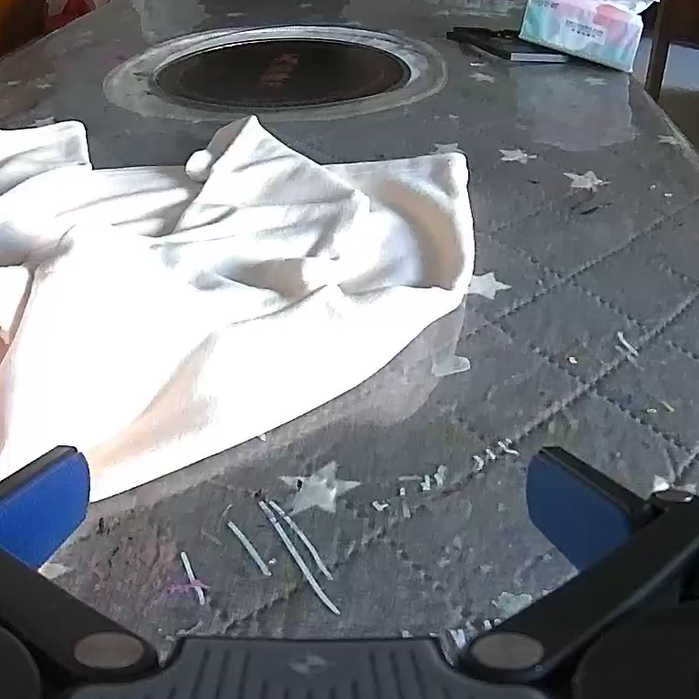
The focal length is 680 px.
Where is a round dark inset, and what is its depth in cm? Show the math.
Pixel: (254, 75)
Opposite edges: (155, 80), (409, 67)
Apparent span = sqrt((409 - 155)^2 + (80 - 67)^2) = 254 px
Real span ≈ 23.2 cm
Depth = focal length * real span / apparent span = 680 * 23.2 / 254 = 62.1 cm
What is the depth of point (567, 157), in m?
0.428
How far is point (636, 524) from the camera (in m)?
0.085
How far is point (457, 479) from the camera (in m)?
0.216
